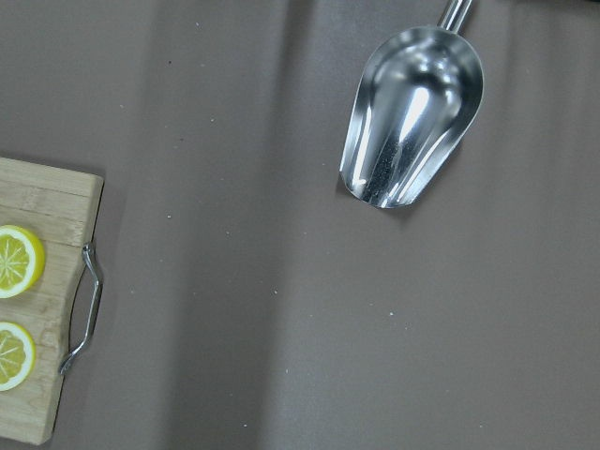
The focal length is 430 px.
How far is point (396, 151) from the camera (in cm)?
36.1
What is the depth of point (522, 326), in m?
0.37
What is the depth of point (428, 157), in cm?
35.8
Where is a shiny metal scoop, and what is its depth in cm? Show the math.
Location: (419, 93)
Opposite edges: (360, 82), (473, 119)
Span in the image = sqrt((473 - 360)^2 + (119 - 82)^2) = 119 px
Real span ≈ 9.6 cm
Distance from the camera = focal length * real span / span in the image = 430 * 9.6 / 119 = 34.7 cm
